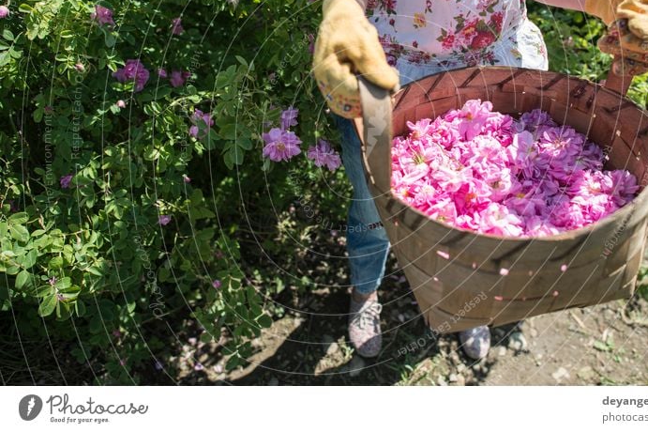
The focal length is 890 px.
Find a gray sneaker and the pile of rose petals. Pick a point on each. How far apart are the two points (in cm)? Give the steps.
Gray sneaker: pixel (366, 326), depth ~ 189.4 cm
Pile of rose petals: pixel (505, 173), depth ~ 132.9 cm
Difference in the image plane ~ 39.9 cm
Depth difference = 189.4 - 132.9 = 56.5 cm
Straight-line distance = sqrt(difference in the image plane**2 + depth difference**2) = sqrt(39.9**2 + 56.5**2) = 69.2 cm
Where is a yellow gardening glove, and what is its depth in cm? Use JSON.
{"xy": [348, 54], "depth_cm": 117.3}
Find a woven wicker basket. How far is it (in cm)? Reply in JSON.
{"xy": [524, 262], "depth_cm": 114.6}
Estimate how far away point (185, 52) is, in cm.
166.6
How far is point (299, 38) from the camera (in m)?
1.61
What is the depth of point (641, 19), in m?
1.23
